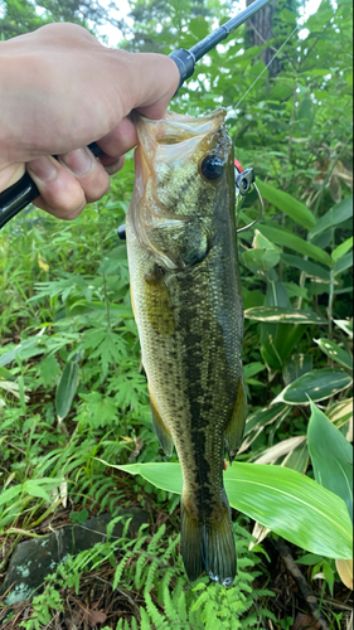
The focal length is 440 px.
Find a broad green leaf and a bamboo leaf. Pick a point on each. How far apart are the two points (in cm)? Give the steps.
Broad green leaf: at (274, 503), depth ≈ 29.6 cm
Bamboo leaf: at (330, 458), depth ≈ 35.2 cm
Gap across the image ≈ 5.9 cm
Depth gap = 35.2 − 29.6 = 5.6 cm
Total distance = √(gap across the image² + depth gap²) = √(5.9² + 5.6²) = 8.1 cm
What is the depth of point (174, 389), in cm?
25.9
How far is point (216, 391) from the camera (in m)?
0.255
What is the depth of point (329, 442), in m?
0.354
